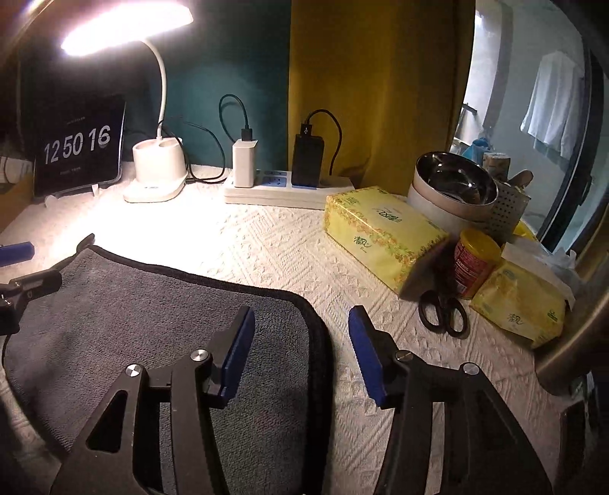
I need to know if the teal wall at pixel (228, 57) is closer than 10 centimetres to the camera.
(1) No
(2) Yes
(1)
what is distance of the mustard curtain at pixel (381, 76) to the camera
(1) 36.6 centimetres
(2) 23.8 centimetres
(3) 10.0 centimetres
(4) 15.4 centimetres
(2)
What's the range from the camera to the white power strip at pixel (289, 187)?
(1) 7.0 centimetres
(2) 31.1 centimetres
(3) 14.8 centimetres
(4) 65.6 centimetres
(2)
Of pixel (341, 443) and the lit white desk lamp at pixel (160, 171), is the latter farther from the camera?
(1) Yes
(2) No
(1)
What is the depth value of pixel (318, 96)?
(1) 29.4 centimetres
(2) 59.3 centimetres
(1)
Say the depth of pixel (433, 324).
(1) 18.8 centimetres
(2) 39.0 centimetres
(1)
